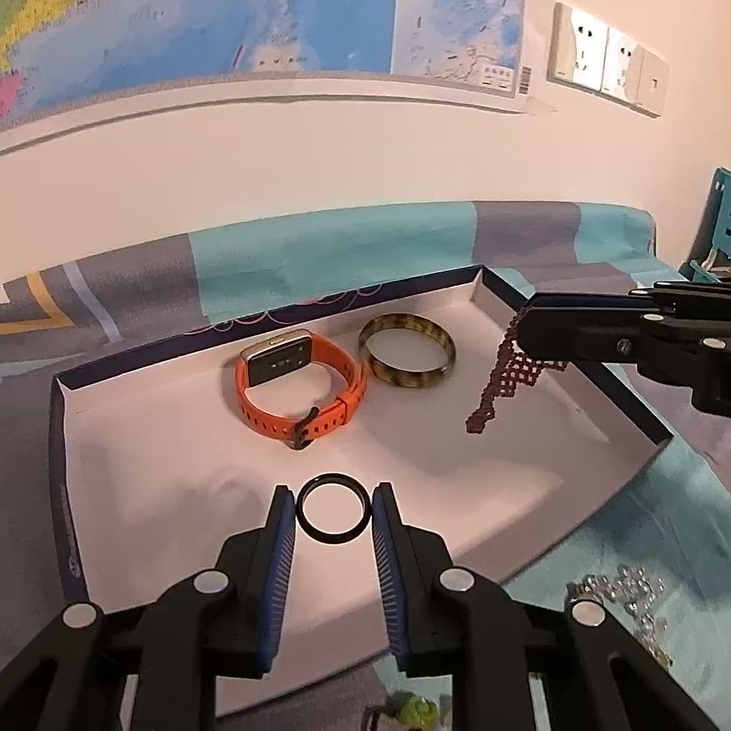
Check whether the orange watch measures more than 0.03 m from side to side. Yes
What depth does the camera see the orange watch at? In metres, please. Just the number. 0.237
